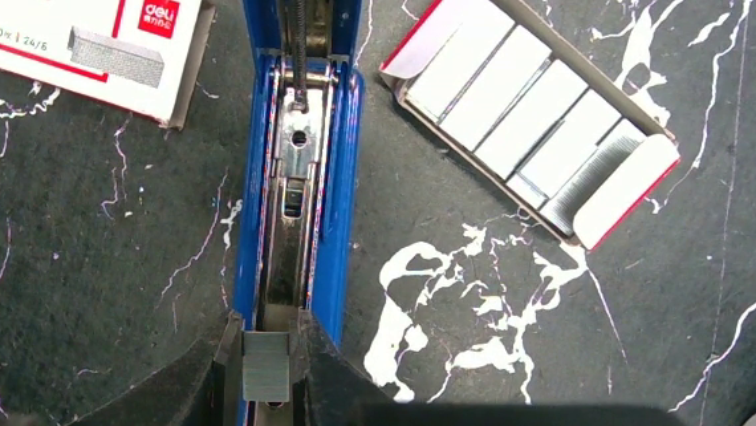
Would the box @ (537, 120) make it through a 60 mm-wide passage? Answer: Yes.
